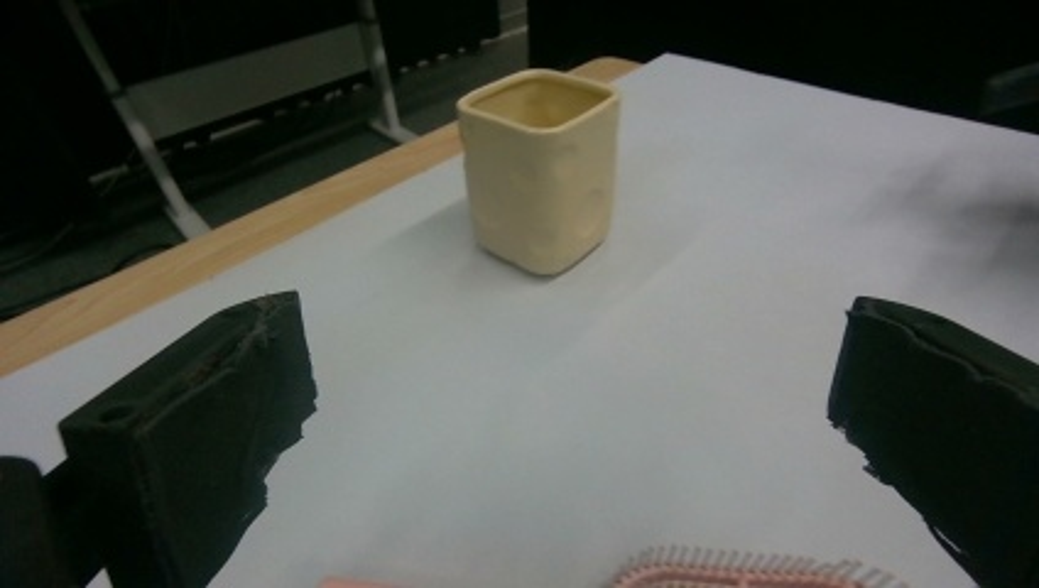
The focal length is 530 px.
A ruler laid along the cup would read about 14.0 centimeters.
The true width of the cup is 9.8 centimeters.
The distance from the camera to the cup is 30.4 centimeters.
